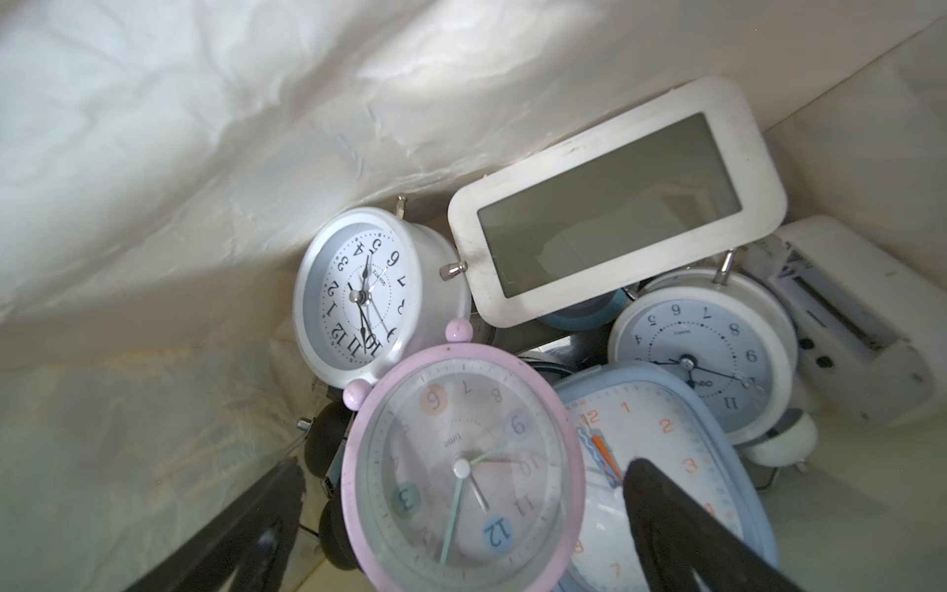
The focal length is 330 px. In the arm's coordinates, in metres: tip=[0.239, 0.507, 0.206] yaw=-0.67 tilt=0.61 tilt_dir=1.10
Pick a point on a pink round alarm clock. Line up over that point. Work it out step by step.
Pink round alarm clock: at (464, 471)
Spot straight below the gripper: (477, 444)
Gap right in the picture ≈ -0.005 m
Gap up in the picture ≈ -0.010 m
Picture right, in the arm's axes = (cos(yaw), sin(yaw)) = (cos(-0.67), sin(-0.67)) = (0.784, -0.621)
Picture up, in the arm's axes = (-sin(yaw), cos(yaw)) = (0.621, 0.784)
Move = gap right · picture right + gap up · picture up = -0.005 · (0.784, -0.621) + (-0.010) · (0.621, 0.784) = (-0.010, -0.005) m
Goal = tip + move = (0.239, 0.507) + (-0.010, -0.005) = (0.229, 0.502) m
Distance to move = √((-0.010)² + (-0.005)²) = 0.011 m
Already lined up (within 0.02 m)? 0.011 < 0.02, so yes
